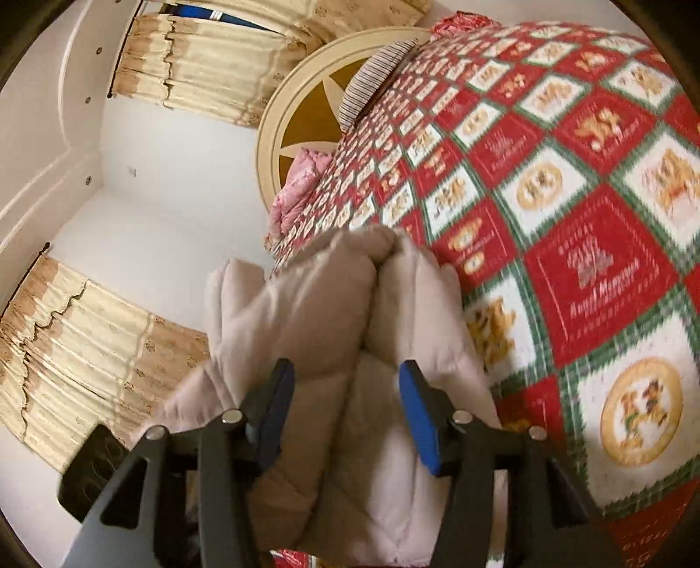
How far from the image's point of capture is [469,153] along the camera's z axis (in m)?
0.26

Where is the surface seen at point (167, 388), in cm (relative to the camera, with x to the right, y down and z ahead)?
(-115.1, 60.1, 142.0)

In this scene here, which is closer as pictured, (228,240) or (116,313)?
(116,313)

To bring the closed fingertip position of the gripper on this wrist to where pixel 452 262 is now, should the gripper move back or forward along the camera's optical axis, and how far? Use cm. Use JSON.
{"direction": "forward", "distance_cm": 9.1}

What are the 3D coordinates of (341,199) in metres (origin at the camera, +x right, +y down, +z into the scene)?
(-0.002, -0.266, 0.695)

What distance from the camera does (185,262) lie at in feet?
6.22

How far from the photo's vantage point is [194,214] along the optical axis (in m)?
1.97

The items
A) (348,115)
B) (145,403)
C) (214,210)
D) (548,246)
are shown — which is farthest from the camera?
(214,210)

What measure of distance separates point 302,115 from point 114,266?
177.1cm

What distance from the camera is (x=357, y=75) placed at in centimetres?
96.6

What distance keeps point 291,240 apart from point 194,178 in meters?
1.25

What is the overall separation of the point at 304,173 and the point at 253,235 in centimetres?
96.1

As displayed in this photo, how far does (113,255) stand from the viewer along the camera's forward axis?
5.027 ft

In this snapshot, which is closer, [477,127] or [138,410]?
[477,127]

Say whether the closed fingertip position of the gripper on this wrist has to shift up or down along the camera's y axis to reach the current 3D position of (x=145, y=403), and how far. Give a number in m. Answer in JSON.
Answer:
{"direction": "down", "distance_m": 0.648}

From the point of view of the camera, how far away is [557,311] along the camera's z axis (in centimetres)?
11.6

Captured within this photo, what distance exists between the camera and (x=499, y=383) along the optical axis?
0.13 metres

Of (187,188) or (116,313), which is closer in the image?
(116,313)

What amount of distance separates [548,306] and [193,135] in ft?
7.08

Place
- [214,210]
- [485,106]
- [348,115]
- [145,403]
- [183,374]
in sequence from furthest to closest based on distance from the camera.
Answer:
1. [214,210]
2. [183,374]
3. [145,403]
4. [348,115]
5. [485,106]

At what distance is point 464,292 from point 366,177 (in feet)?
1.57

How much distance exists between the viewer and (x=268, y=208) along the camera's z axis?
1.89 m

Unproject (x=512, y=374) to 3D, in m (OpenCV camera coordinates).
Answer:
(0.100, 0.045, 0.129)

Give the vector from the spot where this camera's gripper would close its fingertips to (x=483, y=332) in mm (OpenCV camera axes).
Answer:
(95, -13, 33)

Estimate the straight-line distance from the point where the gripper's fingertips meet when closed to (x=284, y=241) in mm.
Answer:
1486

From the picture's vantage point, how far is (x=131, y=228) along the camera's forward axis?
5.625 ft

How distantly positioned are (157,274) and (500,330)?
220.6cm
